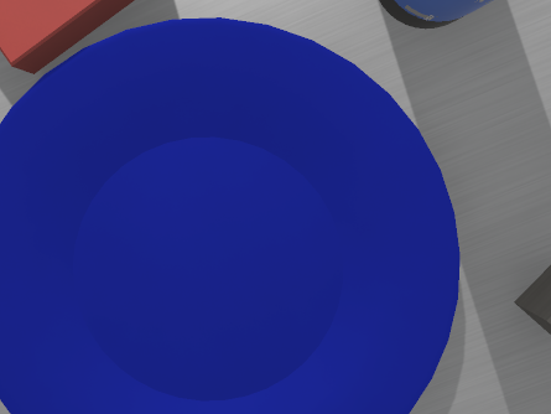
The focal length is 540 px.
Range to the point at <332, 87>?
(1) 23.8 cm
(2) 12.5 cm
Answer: (1)
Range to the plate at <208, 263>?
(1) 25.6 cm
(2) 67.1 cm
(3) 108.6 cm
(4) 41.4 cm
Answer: (1)
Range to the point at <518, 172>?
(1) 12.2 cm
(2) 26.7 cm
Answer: (2)
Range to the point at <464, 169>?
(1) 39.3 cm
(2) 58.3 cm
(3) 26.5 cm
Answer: (3)
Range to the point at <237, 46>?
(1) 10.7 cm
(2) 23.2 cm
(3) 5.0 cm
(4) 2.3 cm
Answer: (2)
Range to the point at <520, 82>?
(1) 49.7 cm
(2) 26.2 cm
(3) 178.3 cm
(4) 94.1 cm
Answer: (2)
